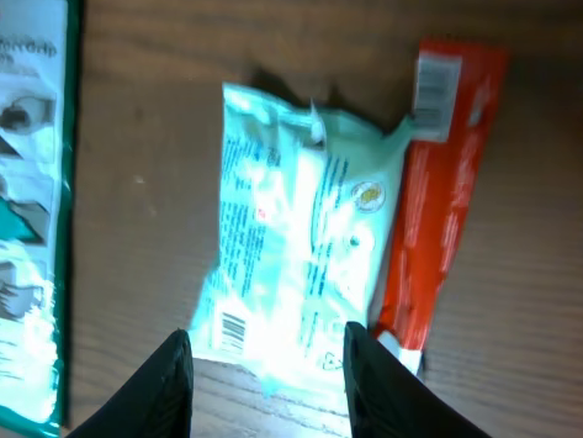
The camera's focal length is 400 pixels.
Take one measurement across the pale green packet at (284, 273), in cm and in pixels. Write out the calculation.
Actual size ~ 12.3 cm
Opposite edges: (264, 381), (317, 108)
Size in the image = sqrt((317 - 264)**2 + (381 - 108)**2) = 278 px
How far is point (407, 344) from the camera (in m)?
0.161
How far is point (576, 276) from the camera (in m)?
0.156
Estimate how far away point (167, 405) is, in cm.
6.9
